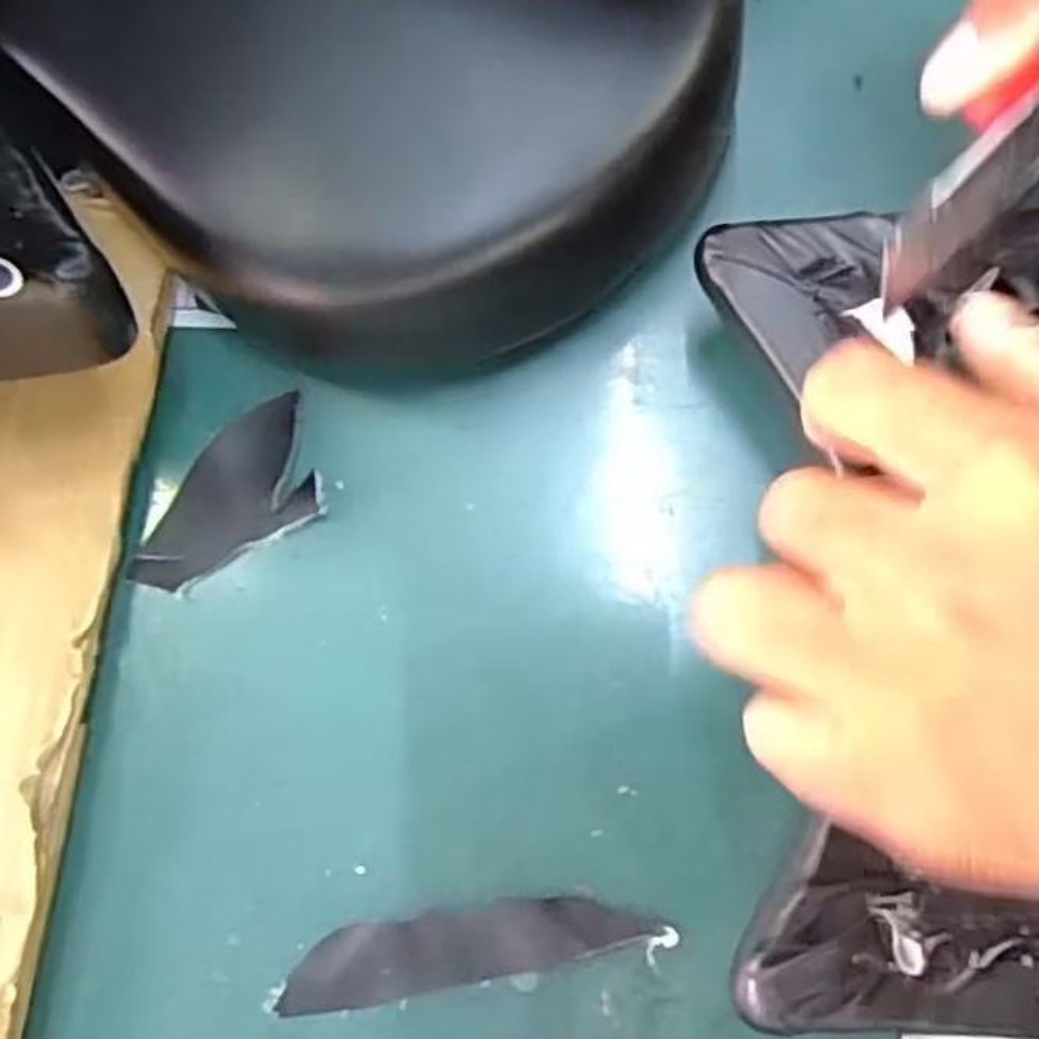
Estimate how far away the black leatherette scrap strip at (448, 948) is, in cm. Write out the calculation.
Opposite edges: (276, 1000), (664, 922)
True span: about 9.7 cm
Span in the image = sqrt((664 - 276)^2 + (1000 - 922)^2) = 396 px
Focal length: about 1010 px
Depth = focal length * true span / span in the image = 1010 * 9.7 / 396 = 24.7 cm
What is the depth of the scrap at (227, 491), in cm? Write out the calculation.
Opposite edges: (127, 576), (318, 474)
True span: about 5.9 cm
Span in the image = sqrt((318 - 127)^2 + (576 - 474)^2) = 217 px
Depth = focal length * true span / span in the image = 1010 * 5.9 / 217 = 27.5 cm
